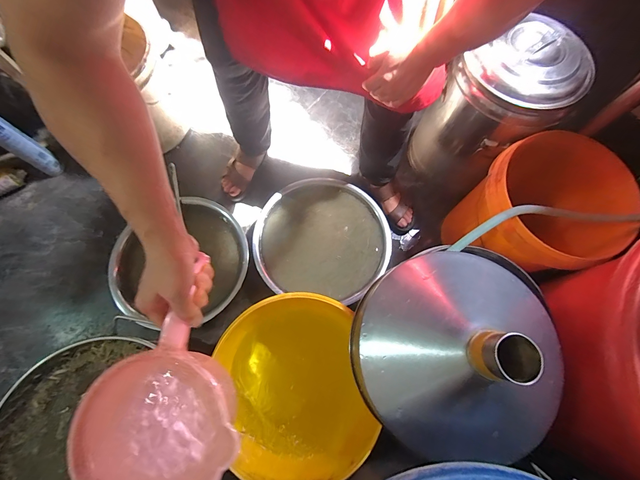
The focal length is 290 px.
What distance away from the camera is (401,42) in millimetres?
510

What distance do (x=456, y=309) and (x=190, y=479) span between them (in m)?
0.400

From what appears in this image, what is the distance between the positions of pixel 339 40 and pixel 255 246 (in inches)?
20.40

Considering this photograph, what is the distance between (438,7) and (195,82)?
1.150 meters

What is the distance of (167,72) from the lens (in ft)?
3.936

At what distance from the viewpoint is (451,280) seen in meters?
0.444

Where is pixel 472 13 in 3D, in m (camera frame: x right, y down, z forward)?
(0.180, -0.268, 0.346)

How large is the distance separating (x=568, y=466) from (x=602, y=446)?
52 millimetres

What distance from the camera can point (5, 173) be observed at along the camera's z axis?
89.6 cm

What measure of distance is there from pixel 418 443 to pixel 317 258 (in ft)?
1.734

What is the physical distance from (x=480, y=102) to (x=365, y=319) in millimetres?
625

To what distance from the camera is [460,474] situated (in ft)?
1.081

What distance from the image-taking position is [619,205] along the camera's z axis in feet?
2.085

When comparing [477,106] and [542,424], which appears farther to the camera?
[477,106]

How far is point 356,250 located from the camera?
0.846 metres

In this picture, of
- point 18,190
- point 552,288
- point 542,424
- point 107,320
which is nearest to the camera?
point 542,424

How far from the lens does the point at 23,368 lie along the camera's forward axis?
798 millimetres

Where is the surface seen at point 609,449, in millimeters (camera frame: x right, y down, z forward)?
(358, 259, 363)

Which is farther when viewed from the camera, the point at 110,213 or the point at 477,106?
the point at 110,213

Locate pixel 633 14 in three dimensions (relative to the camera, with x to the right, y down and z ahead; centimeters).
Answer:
(63.8, -46.0, 59.7)

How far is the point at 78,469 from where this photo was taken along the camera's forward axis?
1.058 ft

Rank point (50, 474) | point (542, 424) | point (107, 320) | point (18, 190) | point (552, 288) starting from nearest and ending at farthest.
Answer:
point (542, 424)
point (50, 474)
point (552, 288)
point (107, 320)
point (18, 190)

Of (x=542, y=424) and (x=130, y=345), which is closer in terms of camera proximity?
(x=542, y=424)
